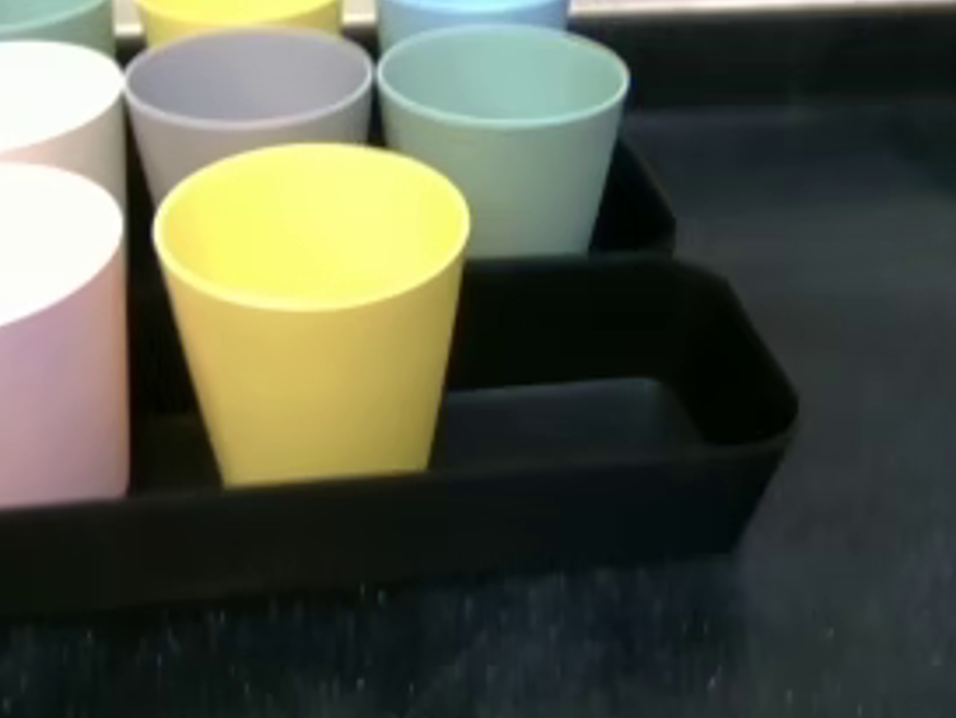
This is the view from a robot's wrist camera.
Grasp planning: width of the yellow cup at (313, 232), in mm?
About 63 millimeters, judging by the image.
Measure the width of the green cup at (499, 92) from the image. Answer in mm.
roughly 66 millimeters
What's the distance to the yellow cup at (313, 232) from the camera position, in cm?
30.6 centimeters, roughly.
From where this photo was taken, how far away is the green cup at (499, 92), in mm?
I'd estimate 375 millimeters.
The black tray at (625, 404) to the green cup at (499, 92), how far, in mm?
That's roughly 110 millimeters.
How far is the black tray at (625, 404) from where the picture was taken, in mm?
348 millimeters from the camera.
